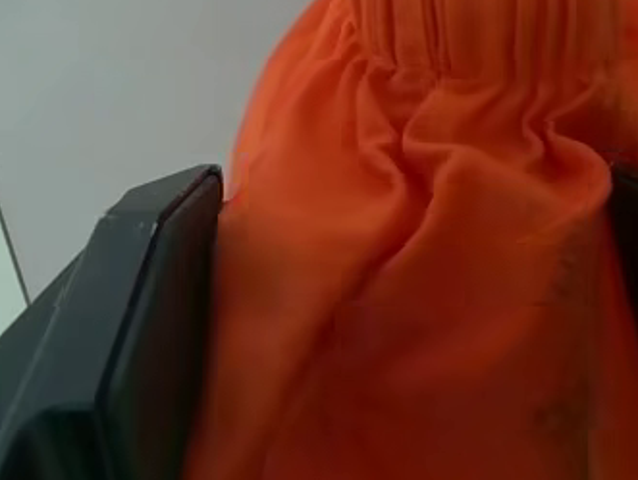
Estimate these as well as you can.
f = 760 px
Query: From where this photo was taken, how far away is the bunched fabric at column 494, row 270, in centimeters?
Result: 8.1 centimeters.
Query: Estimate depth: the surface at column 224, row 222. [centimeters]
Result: 9.0 centimeters.
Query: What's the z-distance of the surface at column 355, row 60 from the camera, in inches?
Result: 3.6 inches.
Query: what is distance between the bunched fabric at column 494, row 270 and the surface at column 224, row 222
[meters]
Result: 0.031 meters.
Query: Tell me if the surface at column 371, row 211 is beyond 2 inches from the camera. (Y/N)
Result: Y.
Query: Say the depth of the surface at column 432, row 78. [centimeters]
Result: 8.6 centimeters.
